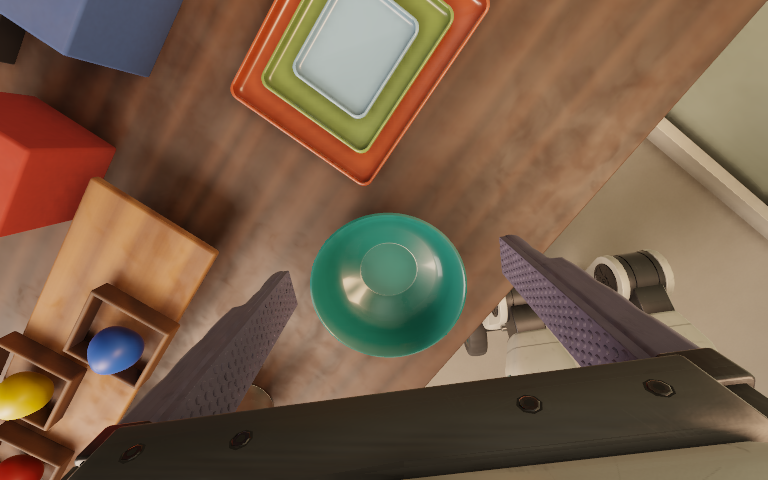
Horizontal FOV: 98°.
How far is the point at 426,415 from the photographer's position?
6.7 cm

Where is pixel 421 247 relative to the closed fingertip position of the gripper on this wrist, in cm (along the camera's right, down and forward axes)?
(3.3, -1.2, 14.9)

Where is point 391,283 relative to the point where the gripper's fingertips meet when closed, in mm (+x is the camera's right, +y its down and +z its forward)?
(2, 29, 169)

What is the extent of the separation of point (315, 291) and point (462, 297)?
0.14 m

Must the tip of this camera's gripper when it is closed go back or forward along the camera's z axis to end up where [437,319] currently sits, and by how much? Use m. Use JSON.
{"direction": "forward", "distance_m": 0.141}

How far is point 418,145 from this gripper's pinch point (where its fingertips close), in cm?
17.9

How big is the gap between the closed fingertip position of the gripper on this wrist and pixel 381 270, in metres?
0.17

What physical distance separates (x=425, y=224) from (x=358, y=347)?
0.14 metres

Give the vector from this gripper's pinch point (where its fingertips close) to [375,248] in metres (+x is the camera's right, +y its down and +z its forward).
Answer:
(-0.016, -0.010, 0.158)

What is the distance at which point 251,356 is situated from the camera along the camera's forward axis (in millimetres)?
147

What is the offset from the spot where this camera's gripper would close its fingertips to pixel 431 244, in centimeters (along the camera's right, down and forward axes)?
(4.3, -1.5, 14.1)

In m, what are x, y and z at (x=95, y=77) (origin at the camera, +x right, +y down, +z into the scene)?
(-0.284, -0.160, 0.330)

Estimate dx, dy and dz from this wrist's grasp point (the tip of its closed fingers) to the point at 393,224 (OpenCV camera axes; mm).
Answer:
(3, -35, 136)

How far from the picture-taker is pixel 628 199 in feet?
3.55

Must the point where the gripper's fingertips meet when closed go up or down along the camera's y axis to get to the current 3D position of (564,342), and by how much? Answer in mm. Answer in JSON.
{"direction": "down", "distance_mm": 20}

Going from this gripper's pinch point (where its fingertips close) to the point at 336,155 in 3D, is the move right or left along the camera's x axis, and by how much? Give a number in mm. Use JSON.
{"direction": "left", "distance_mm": 55}

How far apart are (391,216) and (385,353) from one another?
14.3 centimetres

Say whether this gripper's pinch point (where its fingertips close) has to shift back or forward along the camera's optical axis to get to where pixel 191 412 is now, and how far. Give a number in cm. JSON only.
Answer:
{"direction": "back", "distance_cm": 10.2}

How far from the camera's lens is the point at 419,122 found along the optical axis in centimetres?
33.5

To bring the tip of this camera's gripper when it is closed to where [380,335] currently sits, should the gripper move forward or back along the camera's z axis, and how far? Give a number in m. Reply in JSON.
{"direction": "forward", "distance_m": 0.153}
